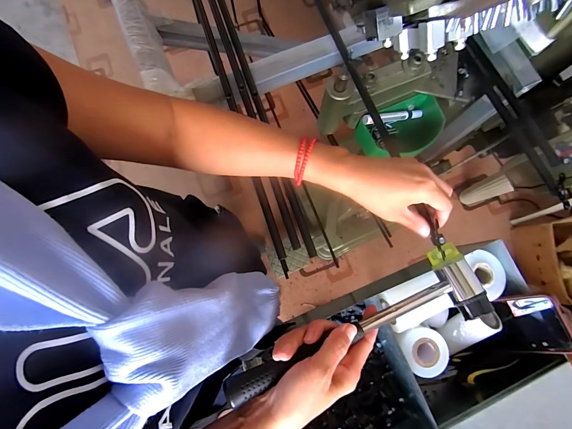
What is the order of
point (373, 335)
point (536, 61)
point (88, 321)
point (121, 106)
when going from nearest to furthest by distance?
1. point (88, 321)
2. point (121, 106)
3. point (373, 335)
4. point (536, 61)

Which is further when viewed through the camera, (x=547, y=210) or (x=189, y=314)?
(x=547, y=210)

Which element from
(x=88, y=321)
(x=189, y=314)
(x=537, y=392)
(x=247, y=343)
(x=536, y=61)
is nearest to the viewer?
(x=88, y=321)

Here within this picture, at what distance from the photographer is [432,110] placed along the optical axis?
0.57 meters

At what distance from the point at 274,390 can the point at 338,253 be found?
3.445ft

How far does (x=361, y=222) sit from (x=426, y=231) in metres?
0.86

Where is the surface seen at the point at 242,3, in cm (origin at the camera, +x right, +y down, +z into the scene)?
(-22.2, -107.8, 152.9)

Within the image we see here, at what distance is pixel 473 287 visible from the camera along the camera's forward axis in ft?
0.99

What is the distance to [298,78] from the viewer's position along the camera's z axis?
0.43m

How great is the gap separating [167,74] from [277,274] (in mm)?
907

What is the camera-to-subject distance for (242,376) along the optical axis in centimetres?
26.0

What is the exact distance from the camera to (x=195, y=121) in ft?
0.97

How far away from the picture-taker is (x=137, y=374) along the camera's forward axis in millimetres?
158

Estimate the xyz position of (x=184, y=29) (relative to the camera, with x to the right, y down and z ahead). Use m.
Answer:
(-0.164, -0.299, 0.483)

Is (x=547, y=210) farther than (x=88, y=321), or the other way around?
(x=547, y=210)

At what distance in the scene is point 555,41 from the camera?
38.7 cm

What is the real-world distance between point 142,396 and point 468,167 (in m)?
1.51

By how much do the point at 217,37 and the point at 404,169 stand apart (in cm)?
42.5

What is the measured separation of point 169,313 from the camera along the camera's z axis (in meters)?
0.18

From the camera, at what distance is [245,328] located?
31.9 centimetres

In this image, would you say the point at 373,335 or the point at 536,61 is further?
the point at 536,61

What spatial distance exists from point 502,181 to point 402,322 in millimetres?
1018

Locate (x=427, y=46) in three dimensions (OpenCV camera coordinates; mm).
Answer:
(107, -126, 225)
